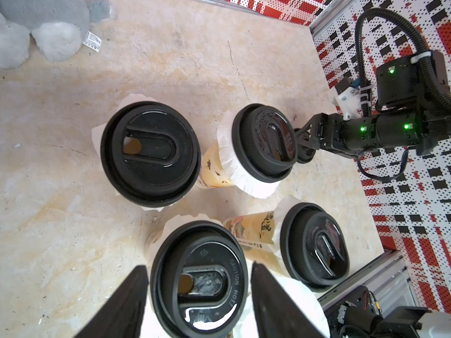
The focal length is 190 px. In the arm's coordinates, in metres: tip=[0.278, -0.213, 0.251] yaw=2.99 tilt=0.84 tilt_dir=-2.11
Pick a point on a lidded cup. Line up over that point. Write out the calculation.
Lidded cup: at (200, 294)
Where the gripper would land: (169, 257)
Error right in the image ≈ 0.026 m
Error up in the image ≈ -0.026 m
Image right, in the arm's axes = (cos(yaw), sin(yaw)) = (cos(2.99), sin(2.99)) = (-0.989, 0.151)
Image up, in the arm's axes = (-sin(yaw), cos(yaw)) = (-0.151, -0.989)
Move = error right × image right + error up × image up = 0.026 × (-0.989, 0.151) + (-0.026) × (-0.151, -0.989) = (-0.022, 0.030) m
Goal = tip + move = (0.278, -0.213) + (-0.022, 0.030) = (0.256, -0.183) m
Length of the move = √((-0.022)² + 0.030²) = 0.037 m
Lined up before the move (within 0.02 m)? 0.037 ≥ 0.02, so no
